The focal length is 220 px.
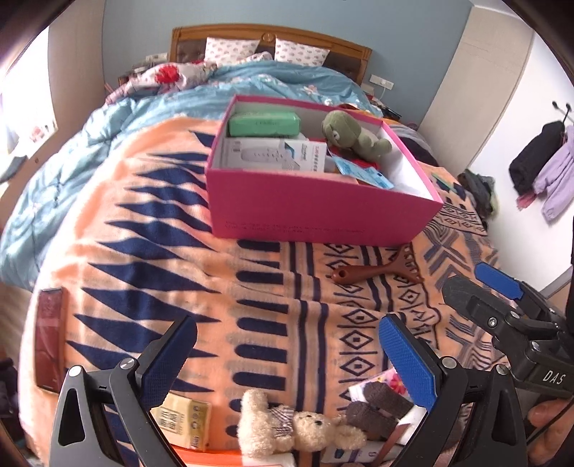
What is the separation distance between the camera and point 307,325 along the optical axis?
236 mm

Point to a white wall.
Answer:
[506,209]

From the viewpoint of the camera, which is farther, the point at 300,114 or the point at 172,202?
the point at 300,114

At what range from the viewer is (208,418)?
0.501ft

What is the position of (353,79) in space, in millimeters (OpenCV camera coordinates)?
(575, -1543, 1446)

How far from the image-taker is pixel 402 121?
1.822 m

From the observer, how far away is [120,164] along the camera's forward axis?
0.312m

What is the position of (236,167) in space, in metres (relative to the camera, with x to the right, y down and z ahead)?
(-0.070, -0.117, 0.281)

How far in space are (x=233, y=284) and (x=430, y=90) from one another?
2.580 m

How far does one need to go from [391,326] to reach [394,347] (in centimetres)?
1.1

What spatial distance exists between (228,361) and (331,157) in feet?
0.969

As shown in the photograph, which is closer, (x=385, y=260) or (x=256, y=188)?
(x=256, y=188)

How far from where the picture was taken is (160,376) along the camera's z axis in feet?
0.216

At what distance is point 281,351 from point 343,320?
3.05 inches

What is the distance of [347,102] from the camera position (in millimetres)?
1150

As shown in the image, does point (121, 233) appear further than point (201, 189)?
No

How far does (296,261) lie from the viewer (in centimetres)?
27.6

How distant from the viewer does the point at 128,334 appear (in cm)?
18.5
